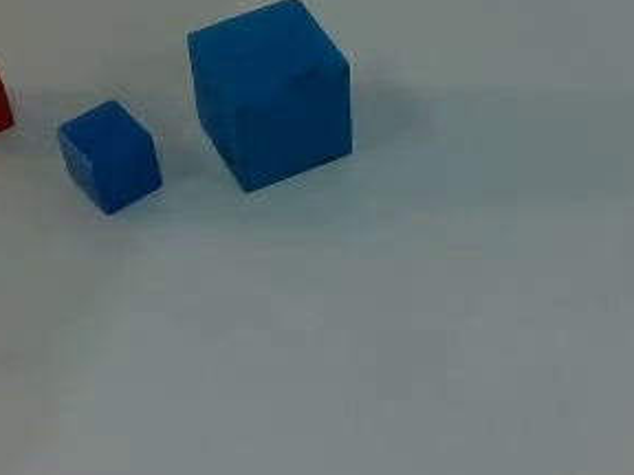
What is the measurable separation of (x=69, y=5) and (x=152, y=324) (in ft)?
0.671

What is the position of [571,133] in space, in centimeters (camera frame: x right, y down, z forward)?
(10.5, -4.3, 56.4)

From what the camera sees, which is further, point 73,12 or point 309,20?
point 73,12

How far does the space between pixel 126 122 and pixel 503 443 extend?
0.651 feet

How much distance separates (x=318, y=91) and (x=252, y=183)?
48mm

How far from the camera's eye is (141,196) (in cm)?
54.7

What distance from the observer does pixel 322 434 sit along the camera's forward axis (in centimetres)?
46.4

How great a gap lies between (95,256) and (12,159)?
71 mm

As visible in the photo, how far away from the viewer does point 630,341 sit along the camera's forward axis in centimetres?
48.7

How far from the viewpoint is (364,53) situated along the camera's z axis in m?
0.605

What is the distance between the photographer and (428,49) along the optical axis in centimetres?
60.4

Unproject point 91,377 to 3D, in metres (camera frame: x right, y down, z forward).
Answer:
(-0.082, 0.051, 0.486)

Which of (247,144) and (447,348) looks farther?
(247,144)

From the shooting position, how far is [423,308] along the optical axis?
1.646 ft

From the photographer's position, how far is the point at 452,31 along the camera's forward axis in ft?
2.006

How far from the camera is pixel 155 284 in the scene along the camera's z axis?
1.691ft

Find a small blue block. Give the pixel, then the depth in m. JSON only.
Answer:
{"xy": [111, 157], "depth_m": 0.526}

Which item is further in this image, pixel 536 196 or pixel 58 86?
pixel 58 86

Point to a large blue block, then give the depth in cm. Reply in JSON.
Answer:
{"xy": [267, 95], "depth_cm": 51.5}
